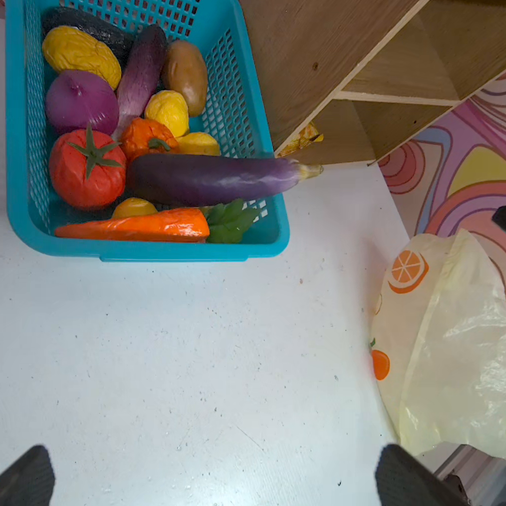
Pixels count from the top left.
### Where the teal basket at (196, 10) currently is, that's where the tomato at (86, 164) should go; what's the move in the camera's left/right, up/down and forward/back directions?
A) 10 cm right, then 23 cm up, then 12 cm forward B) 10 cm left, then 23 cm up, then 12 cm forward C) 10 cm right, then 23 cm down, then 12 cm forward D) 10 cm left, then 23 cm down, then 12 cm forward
A)

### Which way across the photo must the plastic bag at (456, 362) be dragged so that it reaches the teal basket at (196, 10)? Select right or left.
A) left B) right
A)

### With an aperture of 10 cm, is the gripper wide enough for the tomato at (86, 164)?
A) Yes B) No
A)

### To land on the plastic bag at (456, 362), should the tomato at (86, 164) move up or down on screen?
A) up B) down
B)

